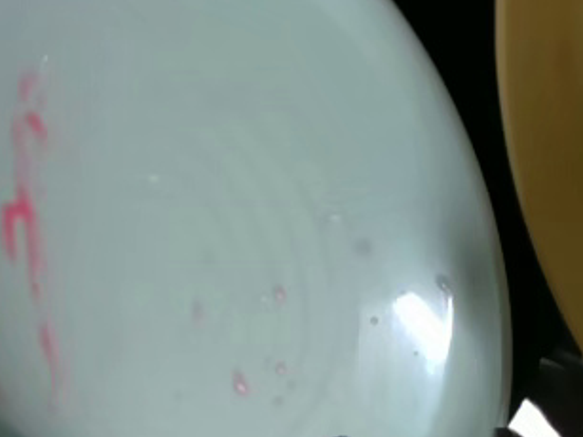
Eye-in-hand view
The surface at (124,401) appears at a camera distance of 6.2 inches.
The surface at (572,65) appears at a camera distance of 3.4 inches.
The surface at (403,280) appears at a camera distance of 4.3 inches.
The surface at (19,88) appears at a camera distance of 5.9 inches.
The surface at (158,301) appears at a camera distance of 5.7 inches.
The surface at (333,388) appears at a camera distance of 4.9 inches.
